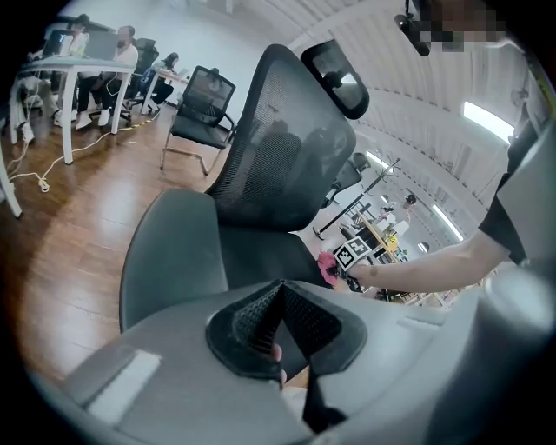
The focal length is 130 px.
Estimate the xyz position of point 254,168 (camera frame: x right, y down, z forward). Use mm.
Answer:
(-64, -136, 325)

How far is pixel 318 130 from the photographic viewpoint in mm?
369

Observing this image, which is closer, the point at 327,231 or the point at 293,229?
the point at 293,229

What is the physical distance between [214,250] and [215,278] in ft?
0.090

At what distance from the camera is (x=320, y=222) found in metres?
2.482

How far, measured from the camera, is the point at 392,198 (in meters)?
3.928

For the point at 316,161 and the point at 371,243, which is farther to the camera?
the point at 371,243

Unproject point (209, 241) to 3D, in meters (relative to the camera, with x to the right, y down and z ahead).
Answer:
(-0.067, 0.020, 0.118)

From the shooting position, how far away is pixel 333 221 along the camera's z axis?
200.5 centimetres

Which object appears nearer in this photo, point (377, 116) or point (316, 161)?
point (316, 161)

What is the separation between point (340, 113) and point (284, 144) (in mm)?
308

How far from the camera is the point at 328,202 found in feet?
5.286

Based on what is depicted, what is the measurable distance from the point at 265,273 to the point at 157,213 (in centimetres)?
31.9

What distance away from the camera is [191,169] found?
45.59 inches

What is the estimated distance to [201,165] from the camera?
1.299m

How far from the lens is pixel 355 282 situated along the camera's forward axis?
1.179ft

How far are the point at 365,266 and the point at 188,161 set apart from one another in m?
1.696

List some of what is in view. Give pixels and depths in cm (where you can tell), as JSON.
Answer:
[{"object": "pink cloth", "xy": [329, 265], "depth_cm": 49.5}, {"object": "mesh backrest", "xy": [278, 140]}]
